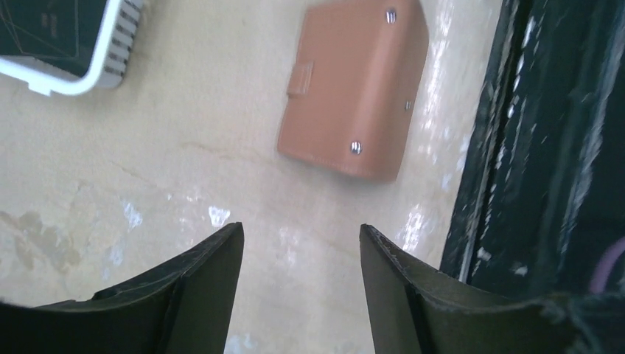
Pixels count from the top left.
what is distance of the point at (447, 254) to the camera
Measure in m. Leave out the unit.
0.247

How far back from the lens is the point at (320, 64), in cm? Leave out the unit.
20.0

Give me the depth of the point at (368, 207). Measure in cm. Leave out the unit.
24.6

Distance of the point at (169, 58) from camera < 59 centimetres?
yes

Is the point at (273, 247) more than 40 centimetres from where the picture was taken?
no

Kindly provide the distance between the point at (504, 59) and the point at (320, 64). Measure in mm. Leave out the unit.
142

